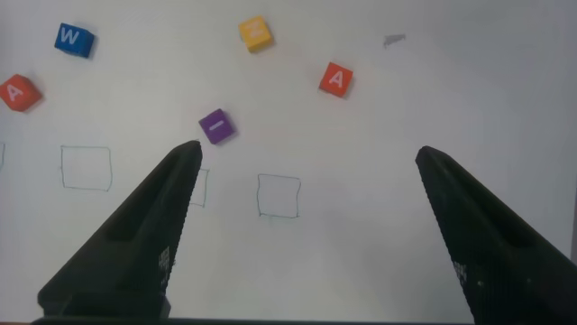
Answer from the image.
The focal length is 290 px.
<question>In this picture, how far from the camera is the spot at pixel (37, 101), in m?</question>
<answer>Around 0.341 m.</answer>
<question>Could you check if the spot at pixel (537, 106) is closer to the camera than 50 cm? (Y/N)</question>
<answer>Y.</answer>
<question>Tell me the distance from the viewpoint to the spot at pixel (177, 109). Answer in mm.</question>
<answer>Approximately 345 mm.</answer>
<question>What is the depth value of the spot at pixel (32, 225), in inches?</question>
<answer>Close to 13.3 in.</answer>
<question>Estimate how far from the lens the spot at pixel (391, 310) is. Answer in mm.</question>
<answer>The spot at pixel (391, 310) sits about 349 mm away.</answer>
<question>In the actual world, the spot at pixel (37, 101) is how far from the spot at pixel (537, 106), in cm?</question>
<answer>Around 60.3 cm, point to point.</answer>
